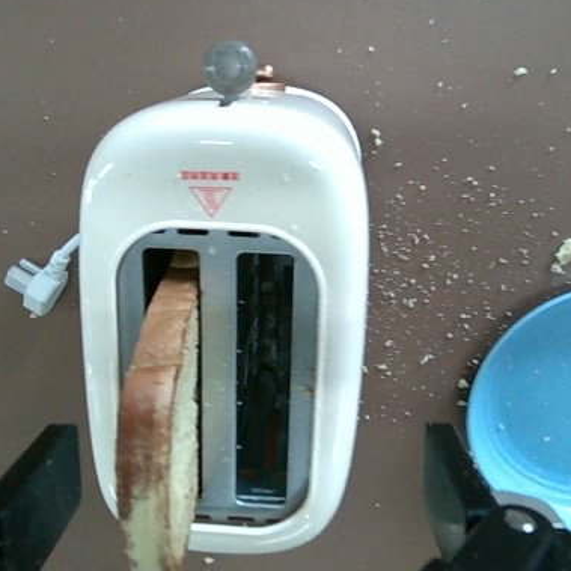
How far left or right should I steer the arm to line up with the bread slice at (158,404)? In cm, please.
left: 3.6 centimetres
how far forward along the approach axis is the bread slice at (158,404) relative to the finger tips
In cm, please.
4.0 centimetres
